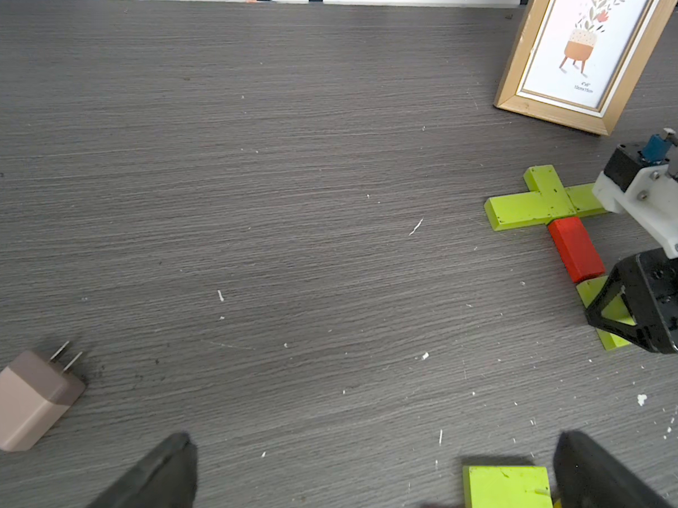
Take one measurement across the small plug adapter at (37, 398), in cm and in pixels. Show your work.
True size ~ 4.6 cm
Endpoints: (6, 367), (57, 419)
Size in pixels = sqrt((57 - 6)**2 + (419 - 367)**2) = 73 px
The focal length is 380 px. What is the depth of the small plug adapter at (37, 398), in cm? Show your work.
Depth = focal length * true size / size in pixels = 380 * 4.6 / 73 = 23.9 cm
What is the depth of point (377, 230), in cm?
36.0
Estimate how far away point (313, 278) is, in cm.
33.0
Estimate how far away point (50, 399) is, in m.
0.243
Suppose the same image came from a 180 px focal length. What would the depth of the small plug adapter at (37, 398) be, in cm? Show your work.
Depth = focal length * true size / size in pixels = 180 * 4.6 / 73 = 11.3 cm
